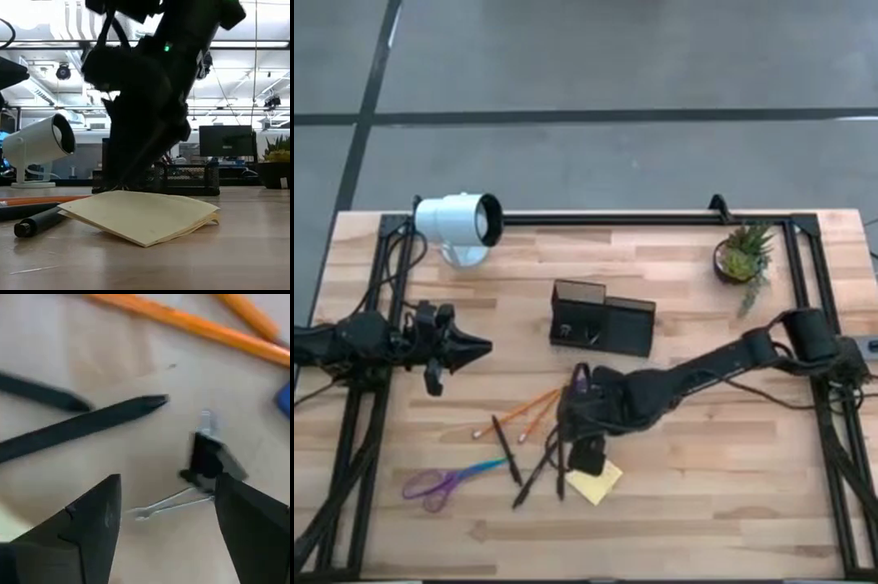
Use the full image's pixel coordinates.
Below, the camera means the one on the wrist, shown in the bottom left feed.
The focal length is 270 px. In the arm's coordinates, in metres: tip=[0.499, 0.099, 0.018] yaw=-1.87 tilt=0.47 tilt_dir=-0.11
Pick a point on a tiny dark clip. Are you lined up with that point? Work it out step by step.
Tiny dark clip: pixel (208, 463)
Going straight down, the gripper lands at: (173, 485)
Error right in the image ≈ 0.016 m
Error up in the image ≈ 0.011 m
Image right, in the arm's axes = (cos(yaw), sin(yaw)) = (cos(-1.87), sin(-1.87)) = (-0.295, -0.956)
Image up, in the arm's axes = (-sin(yaw), cos(yaw)) = (0.956, -0.295)
Move = error right × image right + error up × image up = 0.016 × (-0.295, -0.956) + 0.011 × (0.956, -0.295) = (0.006, -0.019) m
Goal = tip + move = (0.499, 0.099) + (0.006, -0.019) = (0.505, 0.080) m
Distance to move = √(0.006² + (-0.019)²) = 0.01992 m
Lined up (within 0.02 m)? 0.01992 < 0.02, so yes
